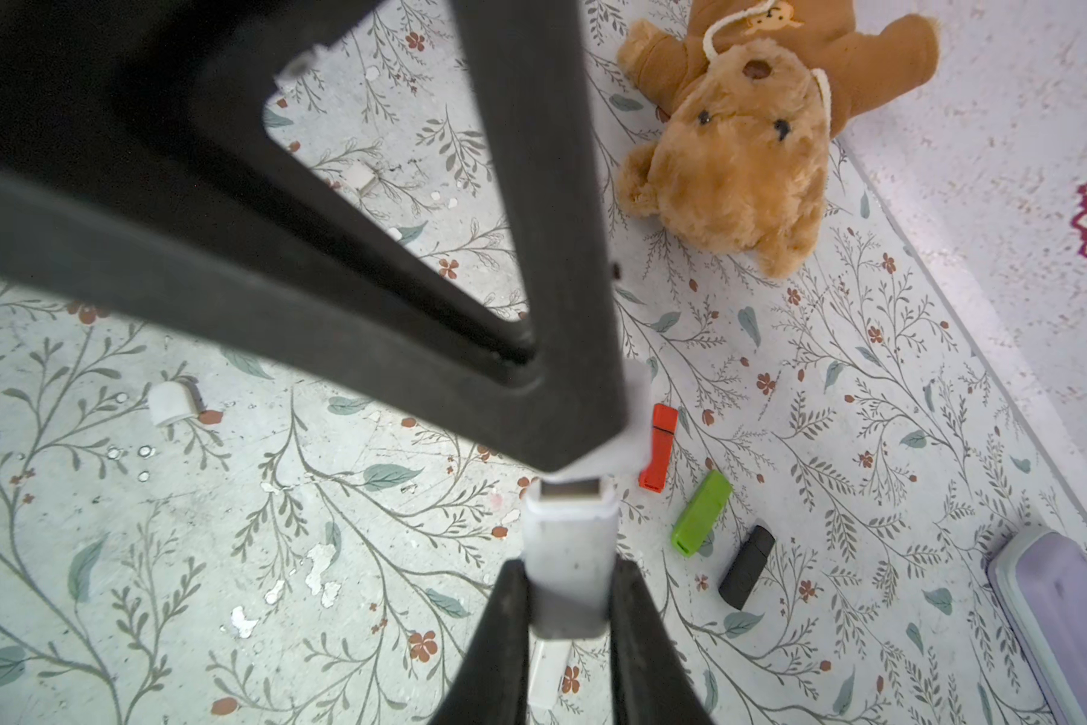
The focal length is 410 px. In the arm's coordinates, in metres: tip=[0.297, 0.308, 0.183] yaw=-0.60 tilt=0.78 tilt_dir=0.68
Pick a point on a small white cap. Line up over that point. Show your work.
Small white cap: at (169, 396)
Spot straight below the gripper: (572, 586)
Error right in the picture ≈ -0.174 m
Error up in the picture ≈ 0.059 m
Picture right, in the arm's axes = (cos(yaw), sin(yaw)) = (cos(-0.60), sin(-0.60)) = (0.825, -0.565)
Picture up, in the arm's axes = (-sin(yaw), cos(yaw)) = (0.565, 0.825)
Move = error right × picture right + error up × picture up = -0.174 × (0.825, -0.565) + 0.059 × (0.565, 0.825) = (-0.110, 0.147) m
Target = tip + move = (0.297, 0.308) + (-0.110, 0.147) = (0.187, 0.455) m
Length of the move = √((-0.110)² + 0.147²) = 0.184 m
Lined up to begin with (within 0.02 m)? 0.184 ≥ 0.02, so no
